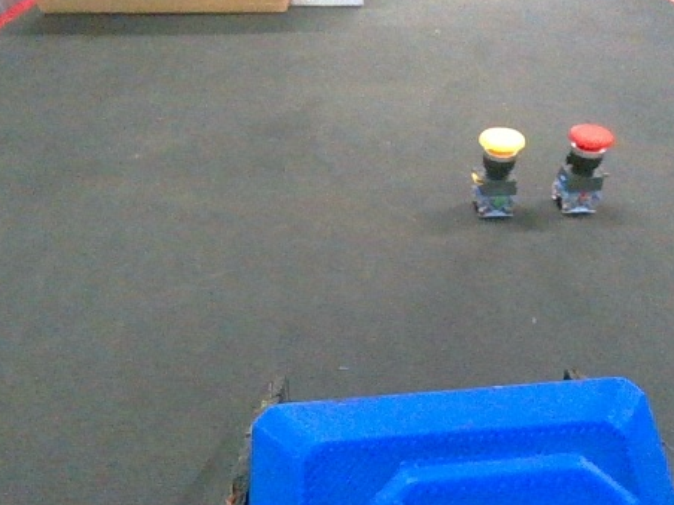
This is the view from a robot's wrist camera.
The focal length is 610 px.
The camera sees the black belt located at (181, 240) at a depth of 550mm.
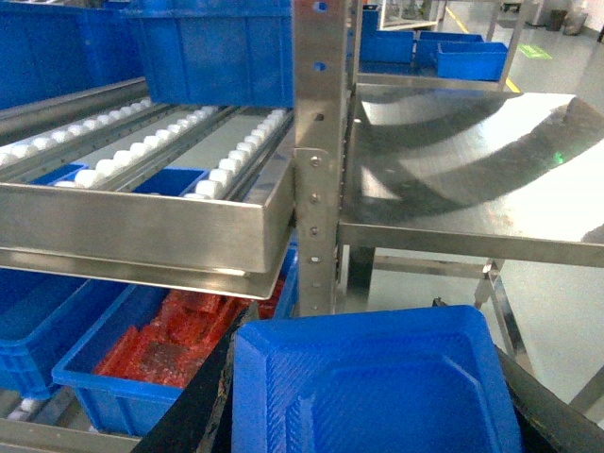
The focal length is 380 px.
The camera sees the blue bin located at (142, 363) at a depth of 722mm.
